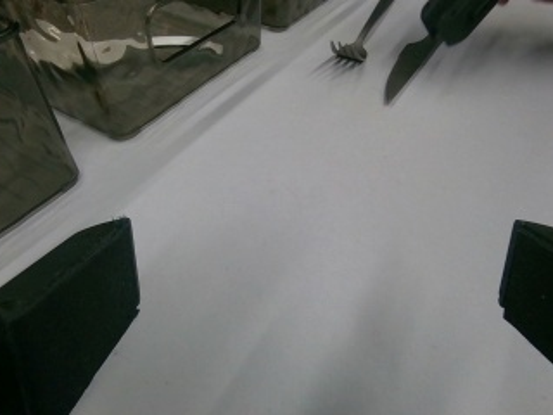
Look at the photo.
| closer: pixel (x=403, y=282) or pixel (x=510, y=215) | pixel (x=403, y=282) |
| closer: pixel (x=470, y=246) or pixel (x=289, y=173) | pixel (x=470, y=246) |
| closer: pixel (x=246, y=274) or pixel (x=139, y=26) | pixel (x=246, y=274) |
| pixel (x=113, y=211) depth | 0.185 m |
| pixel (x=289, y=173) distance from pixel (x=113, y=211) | 0.092 m |
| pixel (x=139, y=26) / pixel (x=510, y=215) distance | 0.214 m |
